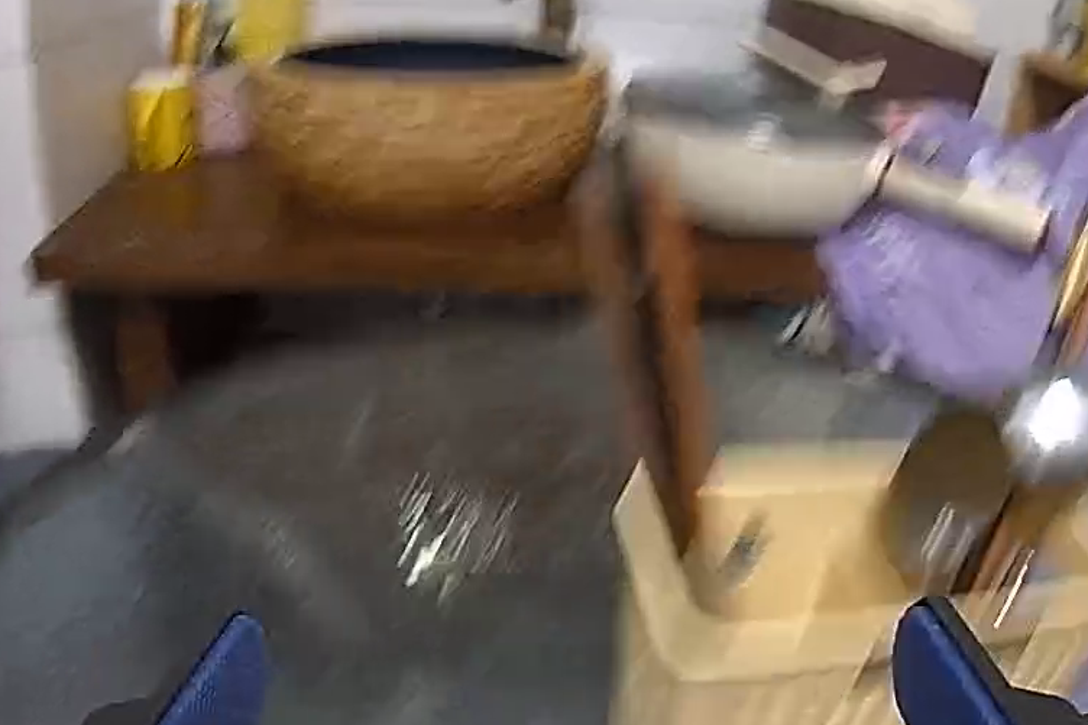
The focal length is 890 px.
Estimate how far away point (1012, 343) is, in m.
0.807
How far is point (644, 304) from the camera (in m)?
0.226
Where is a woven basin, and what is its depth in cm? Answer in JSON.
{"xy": [372, 126], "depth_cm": 77.0}
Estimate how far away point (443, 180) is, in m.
0.808
